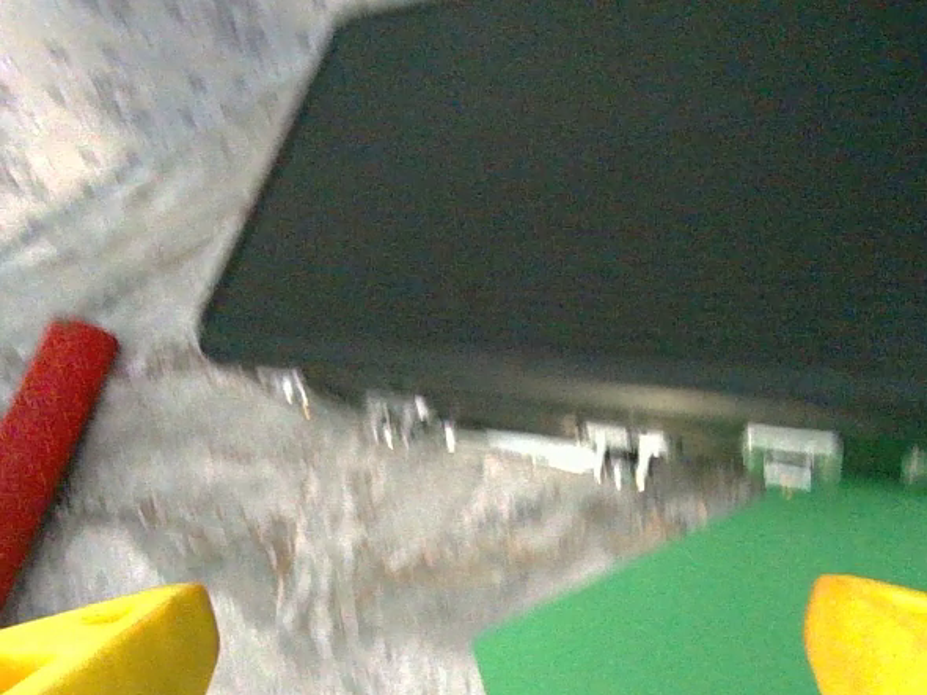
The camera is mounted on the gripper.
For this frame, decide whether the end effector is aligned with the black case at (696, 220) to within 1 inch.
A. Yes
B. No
B.
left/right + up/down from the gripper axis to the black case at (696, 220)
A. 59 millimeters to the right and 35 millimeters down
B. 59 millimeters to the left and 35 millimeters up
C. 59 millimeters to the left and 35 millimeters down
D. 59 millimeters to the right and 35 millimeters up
D.
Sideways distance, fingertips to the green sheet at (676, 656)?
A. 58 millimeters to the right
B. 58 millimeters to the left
A.
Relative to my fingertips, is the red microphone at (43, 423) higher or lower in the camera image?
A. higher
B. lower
A.
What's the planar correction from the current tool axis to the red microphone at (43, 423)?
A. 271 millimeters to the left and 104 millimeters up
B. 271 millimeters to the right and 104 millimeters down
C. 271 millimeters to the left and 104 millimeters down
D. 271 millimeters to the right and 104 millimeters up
C.
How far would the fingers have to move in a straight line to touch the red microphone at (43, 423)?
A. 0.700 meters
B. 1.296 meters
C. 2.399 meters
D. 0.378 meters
D.
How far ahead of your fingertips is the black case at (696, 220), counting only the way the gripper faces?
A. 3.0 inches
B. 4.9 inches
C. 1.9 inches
B.
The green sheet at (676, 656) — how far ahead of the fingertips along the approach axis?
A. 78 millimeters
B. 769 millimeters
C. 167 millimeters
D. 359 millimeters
A.
